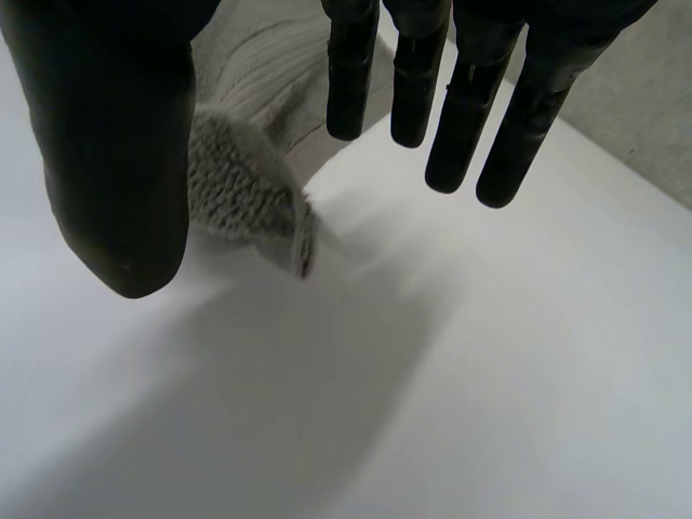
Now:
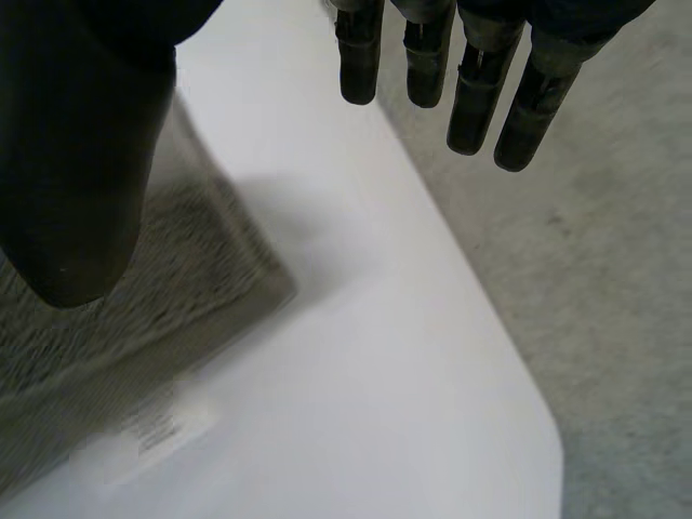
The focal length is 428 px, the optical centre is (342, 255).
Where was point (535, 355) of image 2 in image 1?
out of view
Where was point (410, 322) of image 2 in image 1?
[613, 215]
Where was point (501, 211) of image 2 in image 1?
[645, 113]
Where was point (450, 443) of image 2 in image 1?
[688, 286]
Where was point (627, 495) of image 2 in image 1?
out of view
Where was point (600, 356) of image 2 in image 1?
out of view
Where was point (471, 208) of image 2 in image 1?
[616, 122]
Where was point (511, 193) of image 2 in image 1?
[650, 94]
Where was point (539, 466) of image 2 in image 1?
out of view
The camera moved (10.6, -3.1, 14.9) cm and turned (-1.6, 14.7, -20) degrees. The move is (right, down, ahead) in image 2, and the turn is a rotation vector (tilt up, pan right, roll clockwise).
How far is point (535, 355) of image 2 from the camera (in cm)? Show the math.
In image 1: out of view, so can't triangulate
Depth by eye ~ 50.5 cm
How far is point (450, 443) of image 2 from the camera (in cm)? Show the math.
In image 1: (688, 286)
Lens distortion: small
Corrected for the turn = (688, 286) rotated by (1.6, -14.7, 20) degrees = (512, 353)
Parallax in y = 353 - 443 = -90 px
Pixels from centre = 353 - 255 = 98 px
Depth = (focal length * move down - pixels from centre * move ahead) / parallax = (428 * (-3.1) - 98 * 14.9) / (-90) = (-1326.8 - 1460.2) / (-90) = -2787 / (-90) = 31.0 cm
